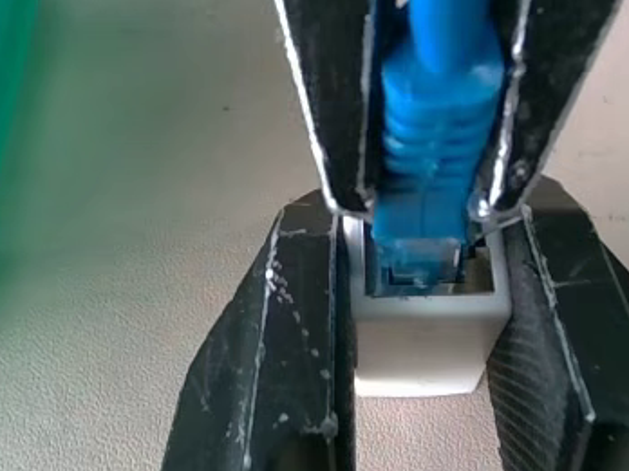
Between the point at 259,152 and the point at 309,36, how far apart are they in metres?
0.067

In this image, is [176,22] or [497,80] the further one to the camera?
[176,22]

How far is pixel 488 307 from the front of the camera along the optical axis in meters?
0.078

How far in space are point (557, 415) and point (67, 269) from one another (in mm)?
81

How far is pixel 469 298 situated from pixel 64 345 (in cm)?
6.4

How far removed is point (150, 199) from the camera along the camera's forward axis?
11.9cm

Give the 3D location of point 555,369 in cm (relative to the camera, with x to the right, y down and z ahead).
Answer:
(2.1, 1.2, 6.4)

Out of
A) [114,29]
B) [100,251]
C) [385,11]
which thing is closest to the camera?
[385,11]

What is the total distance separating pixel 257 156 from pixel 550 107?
70 mm

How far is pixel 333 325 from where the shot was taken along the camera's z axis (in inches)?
2.67

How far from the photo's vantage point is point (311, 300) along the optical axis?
0.070 metres

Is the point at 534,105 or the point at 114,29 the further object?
the point at 114,29

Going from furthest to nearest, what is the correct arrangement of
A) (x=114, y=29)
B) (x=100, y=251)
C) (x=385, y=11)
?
1. (x=114, y=29)
2. (x=100, y=251)
3. (x=385, y=11)

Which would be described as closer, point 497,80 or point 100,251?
point 497,80

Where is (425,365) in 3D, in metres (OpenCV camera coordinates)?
(0.014, 0.016, 0.090)

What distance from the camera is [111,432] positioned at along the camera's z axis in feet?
0.340

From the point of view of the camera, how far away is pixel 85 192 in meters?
0.121

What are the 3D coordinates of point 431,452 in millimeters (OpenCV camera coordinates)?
(15, 27, 91)

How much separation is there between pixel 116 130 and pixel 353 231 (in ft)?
0.199

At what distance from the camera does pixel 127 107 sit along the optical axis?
0.128 metres

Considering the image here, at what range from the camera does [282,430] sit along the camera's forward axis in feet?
0.198

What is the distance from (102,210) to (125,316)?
0.020 meters

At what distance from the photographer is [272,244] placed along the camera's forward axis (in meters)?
0.078
